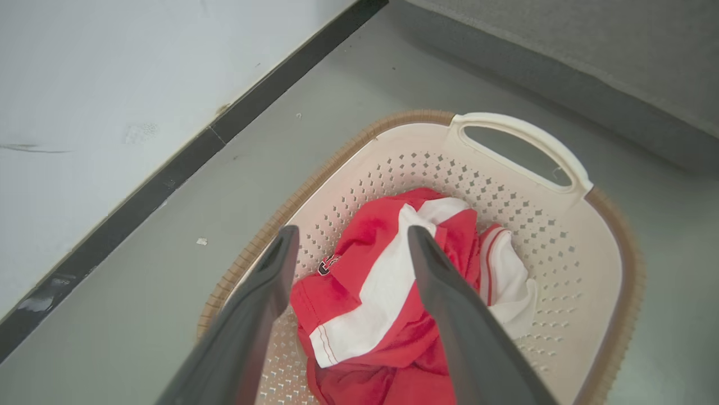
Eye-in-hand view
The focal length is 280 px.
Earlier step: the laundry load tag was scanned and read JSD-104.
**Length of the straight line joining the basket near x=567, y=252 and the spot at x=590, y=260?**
approx. 20 mm

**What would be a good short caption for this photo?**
Gripper reaching into a laundry basket

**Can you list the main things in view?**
Basket, clothing, gripper fingers, floor, wall

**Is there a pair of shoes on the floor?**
No, there are no shoes to be seen on the floor.

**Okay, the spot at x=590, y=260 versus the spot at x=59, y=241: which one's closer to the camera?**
the spot at x=590, y=260

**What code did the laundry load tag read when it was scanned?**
JSD-104

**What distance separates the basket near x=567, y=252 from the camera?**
approx. 213 mm

